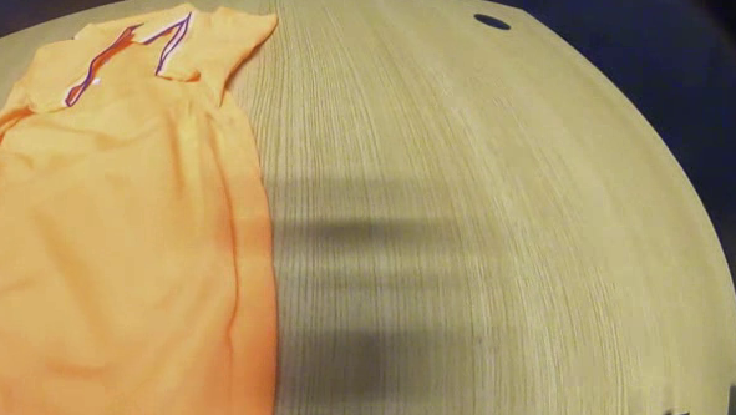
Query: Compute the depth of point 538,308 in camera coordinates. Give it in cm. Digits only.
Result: 20.6
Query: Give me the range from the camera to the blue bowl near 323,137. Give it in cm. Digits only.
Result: Blue bowl not found.
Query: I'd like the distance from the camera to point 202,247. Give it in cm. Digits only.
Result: 19.3
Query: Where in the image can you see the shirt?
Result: 103,277
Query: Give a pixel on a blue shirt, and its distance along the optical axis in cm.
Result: No blue shirt in this image.
